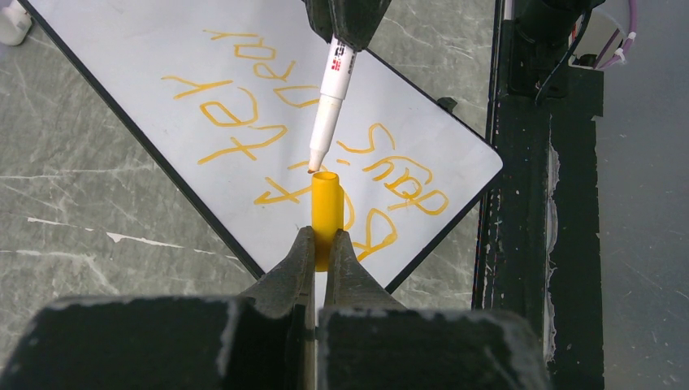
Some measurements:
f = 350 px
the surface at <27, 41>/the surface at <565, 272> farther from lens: The surface at <27, 41>.
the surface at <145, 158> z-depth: 0.45 m.
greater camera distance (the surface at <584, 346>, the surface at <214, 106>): The surface at <584, 346>.
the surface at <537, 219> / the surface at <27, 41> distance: 0.76 m.
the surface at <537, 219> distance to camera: 0.39 m.
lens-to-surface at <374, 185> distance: 0.29 m.
